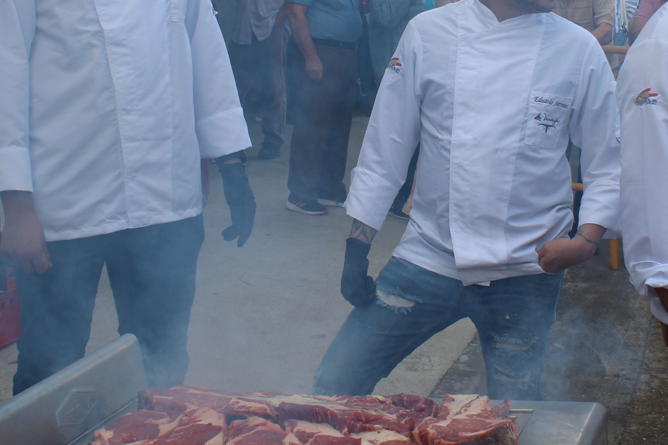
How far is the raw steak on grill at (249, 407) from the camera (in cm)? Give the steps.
Endpoints: (220, 408), (276, 414)
Physical size ≈ 12.3 cm
Size in pixels = sqrt((276 - 220)^2 + (414 - 408)^2) = 56 px
Focal length ≈ 1170 px
Depth = focal length * physical size / size in pixels = 1170 * 12.3 / 56 = 257.0 cm
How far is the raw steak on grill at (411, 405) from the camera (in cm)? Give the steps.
Endpoints: (385, 397), (432, 414)
Physical size ≈ 11.2 cm
Size in pixels = sqrt((432 - 385)^2 + (414 - 397)^2) = 50 px
Depth = focal length * physical size / size in pixels = 1170 * 11.2 / 50 = 262.1 cm
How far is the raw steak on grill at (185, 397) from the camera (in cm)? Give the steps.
Endpoints: (138, 398), (232, 398)
Physical size ≈ 21.1 cm
Size in pixels = 232 - 138 = 94 px
Depth = focal length * physical size / size in pixels = 1170 * 21.1 / 94 = 262.6 cm
